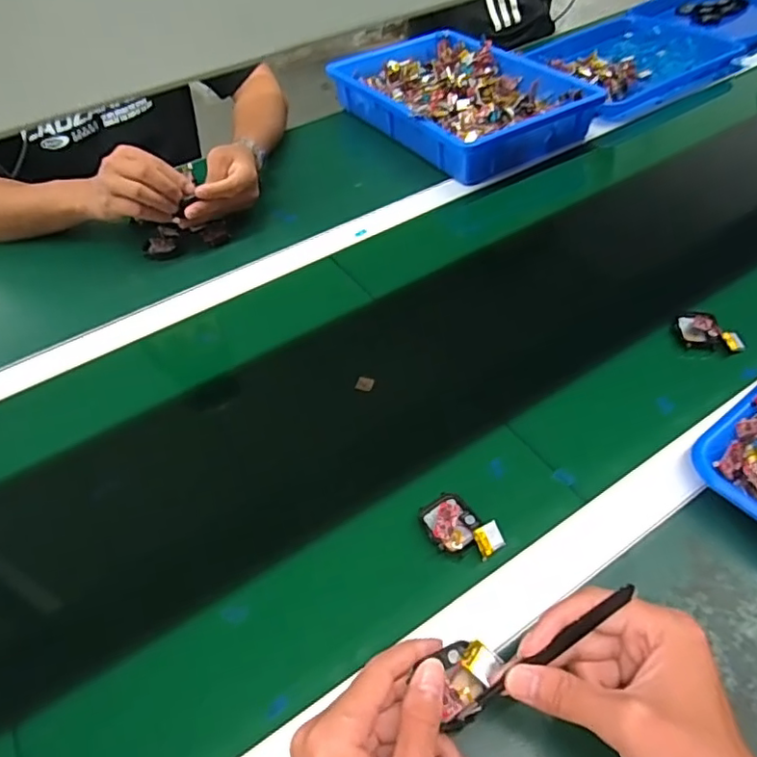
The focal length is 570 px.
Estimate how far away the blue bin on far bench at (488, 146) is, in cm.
86.2
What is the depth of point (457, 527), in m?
0.420
